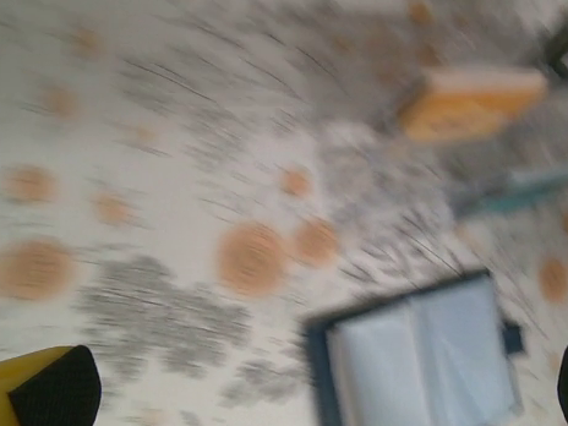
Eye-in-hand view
### please estimate depth for the point at (429, 366)
Reply in plain English.
The point at (429, 366) sits 29.9cm from the camera.

### please estimate depth for the point at (80, 338)
Reply in plain English.
The point at (80, 338) sits 23.3cm from the camera.

### please estimate depth for the point at (98, 266)
Reply in plain English.
The point at (98, 266) sits 24.0cm from the camera.

### please estimate depth for the point at (26, 272)
Reply in plain English.
The point at (26, 272) sits 22.7cm from the camera.

### please estimate depth for the point at (329, 258)
Reply in plain English.
The point at (329, 258) sits 29.3cm from the camera.

### please estimate depth for the point at (131, 50)
Reply in plain English.
The point at (131, 50) sits 25.8cm from the camera.

### Tell me how far into the scene the point at (411, 309) sits, measured from the camera. Reply in plain English.
The range from the camera to the point at (411, 309) is 29.9cm.

